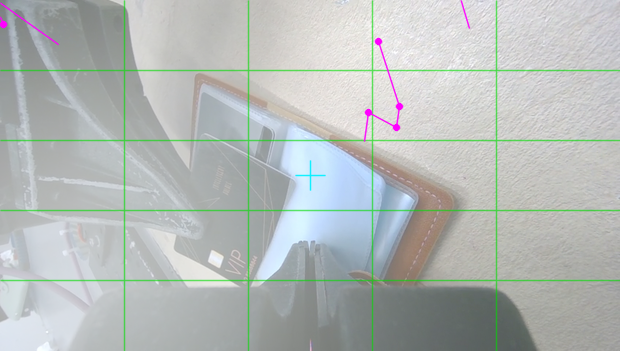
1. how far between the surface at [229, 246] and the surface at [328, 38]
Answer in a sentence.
Measured point to point, the surface at [229, 246] and the surface at [328, 38] are 0.122 metres apart.
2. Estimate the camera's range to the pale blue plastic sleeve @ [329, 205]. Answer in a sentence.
The distance between the lens and the pale blue plastic sleeve @ [329, 205] is 0.143 metres.
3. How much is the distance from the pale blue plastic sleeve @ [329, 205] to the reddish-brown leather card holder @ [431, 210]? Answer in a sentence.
Measured point to point, the pale blue plastic sleeve @ [329, 205] and the reddish-brown leather card holder @ [431, 210] are 0.044 metres apart.
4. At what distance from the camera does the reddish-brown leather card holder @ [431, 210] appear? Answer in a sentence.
The reddish-brown leather card holder @ [431, 210] has a depth from the camera of 0.119 metres.
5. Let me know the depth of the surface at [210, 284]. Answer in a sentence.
The surface at [210, 284] appears at a camera distance of 0.239 metres.
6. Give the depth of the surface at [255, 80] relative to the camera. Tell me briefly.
The camera depth at the surface at [255, 80] is 0.172 metres.
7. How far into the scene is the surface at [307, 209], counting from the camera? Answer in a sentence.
The picture puts the surface at [307, 209] at a depth of 0.152 metres.
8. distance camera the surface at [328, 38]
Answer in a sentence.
From where the picture was taken, the surface at [328, 38] is about 0.138 metres away.
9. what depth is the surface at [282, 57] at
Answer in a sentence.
Relative to the camera, the surface at [282, 57] sits at a depth of 0.157 metres.
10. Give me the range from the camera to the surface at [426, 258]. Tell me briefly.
The depth of the surface at [426, 258] is 0.122 metres.
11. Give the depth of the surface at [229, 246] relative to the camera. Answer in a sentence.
Looking through the camera, the surface at [229, 246] is about 0.181 metres away.
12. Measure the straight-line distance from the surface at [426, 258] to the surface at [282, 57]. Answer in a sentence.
The vector from the surface at [426, 258] to the surface at [282, 57] has a length of 0.114 metres.
